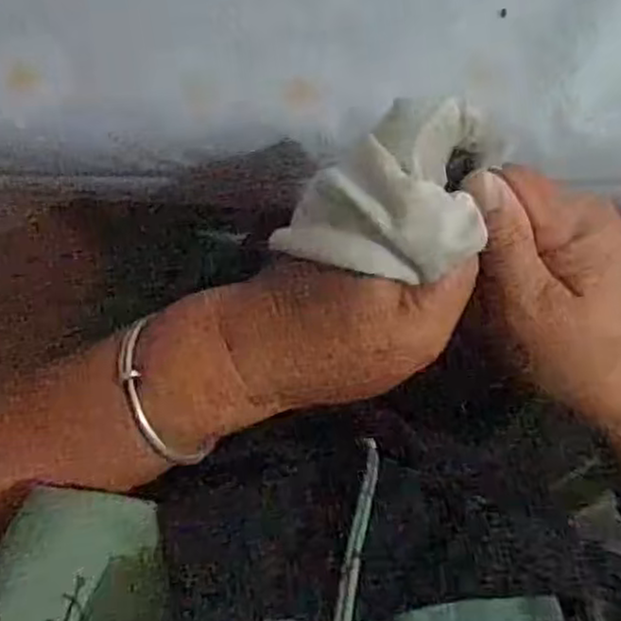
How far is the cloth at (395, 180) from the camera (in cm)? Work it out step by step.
Endpoints: (268, 240), (487, 238)
Actual size ≈ 7.4 cm
Apparent size = √((487 − 268)² + (240 − 238)²) = 219 px
Focal length ≈ 730 px
Depth = focal length × actual size ÷ apparent size = 730 × 7.4 ÷ 219 = 24.7 cm
